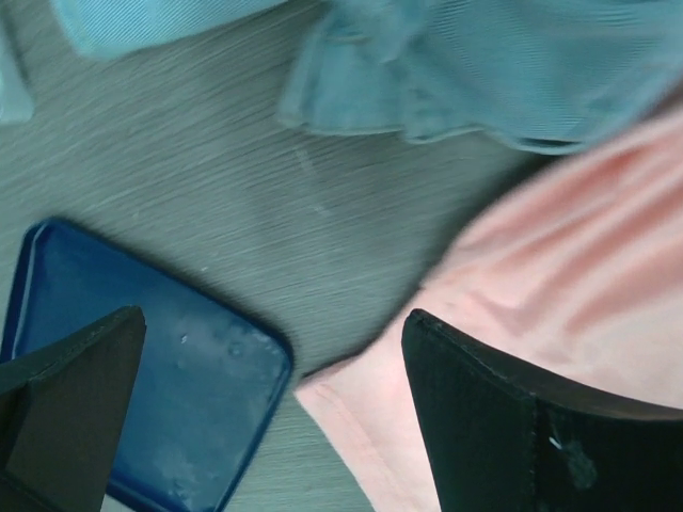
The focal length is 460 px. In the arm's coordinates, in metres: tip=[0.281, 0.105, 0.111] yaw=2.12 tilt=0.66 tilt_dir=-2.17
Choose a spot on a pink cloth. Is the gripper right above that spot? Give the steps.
Pink cloth: pixel (584, 277)
Where the gripper would land: (329, 246)
Gap right in the picture ~ 0.115 m
Gap up in the picture ~ -0.004 m
Picture right, in the arm's axes = (cos(yaw), sin(yaw)) = (cos(2.12), sin(2.12)) = (-0.522, 0.853)
Picture up, in the arm's axes = (-sin(yaw), cos(yaw)) = (-0.853, -0.522)
Move = gap right * picture right + gap up * picture up = 0.115 * (-0.522, 0.853) + (-0.004) * (-0.853, -0.522) = (-0.057, 0.100) m
Goal = tip + move = (0.281, 0.105) + (-0.057, 0.100) = (0.224, 0.205) m
Distance to move = sqrt((-0.057)**2 + 0.100**2) = 0.115 m
Lined up (within 0.02 m)? 0.115 >= 0.02, so no
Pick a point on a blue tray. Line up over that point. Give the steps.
Blue tray: pixel (216, 365)
Where the gripper would land: (329, 246)
Gap right in the picture ~ -0.068 m
Gap up in the picture ~ -0.080 m
Picture right, in the arm's axes = (cos(yaw), sin(yaw)) = (cos(2.12), sin(2.12)) = (-0.522, 0.853)
Picture up, in the arm's axes = (-sin(yaw), cos(yaw)) = (-0.853, -0.522)
Move = gap right * picture right + gap up * picture up = -0.068 * (-0.522, 0.853) + (-0.080) * (-0.853, -0.522) = (0.104, -0.016) m
Goal = tip + move = (0.281, 0.105) + (0.104, -0.016) = (0.385, 0.089) m
Distance to move = sqrt(0.104**2 + (-0.016)**2) = 0.105 m
Lined up before the move (within 0.02 m)? 0.105 >= 0.02, so no
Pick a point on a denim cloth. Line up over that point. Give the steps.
Denim cloth: pixel (542, 72)
Where the gripper would land: (329, 246)
Gap right in the picture ~ 0.075 m
Gap up in the picture ~ 0.076 m
Picture right, in the arm's axes = (cos(yaw), sin(yaw)) = (cos(2.12), sin(2.12)) = (-0.522, 0.853)
Picture up, in the arm's axes = (-sin(yaw), cos(yaw)) = (-0.853, -0.522)
Move = gap right * picture right + gap up * picture up = 0.075 * (-0.522, 0.853) + 0.076 * (-0.853, -0.522) = (-0.104, 0.024) m
Goal = tip + move = (0.281, 0.105) + (-0.104, 0.024) = (0.177, 0.129) m
Distance to move = sqrt((-0.104)**2 + 0.024**2) = 0.107 m
Lined up before the move (within 0.02 m)? 0.107 >= 0.02, so no
